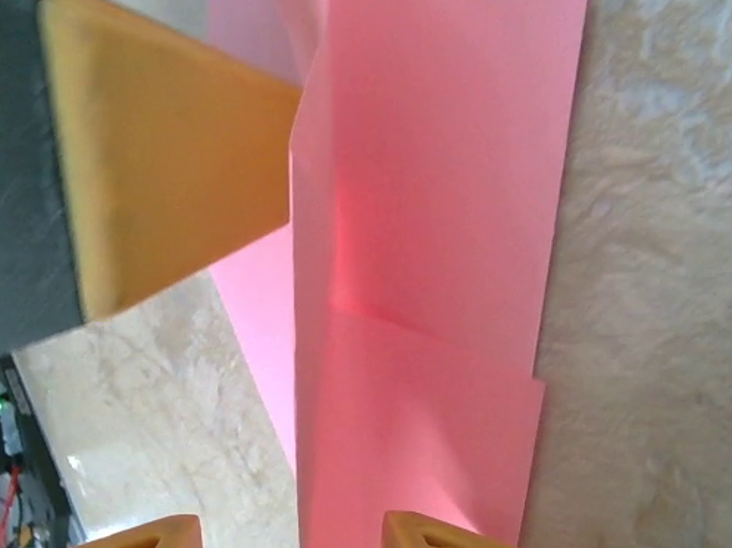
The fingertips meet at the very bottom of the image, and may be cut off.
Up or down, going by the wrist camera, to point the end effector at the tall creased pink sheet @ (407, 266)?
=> Up.
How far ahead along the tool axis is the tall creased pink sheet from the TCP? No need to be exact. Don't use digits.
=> Three centimetres.
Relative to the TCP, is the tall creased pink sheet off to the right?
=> Yep.
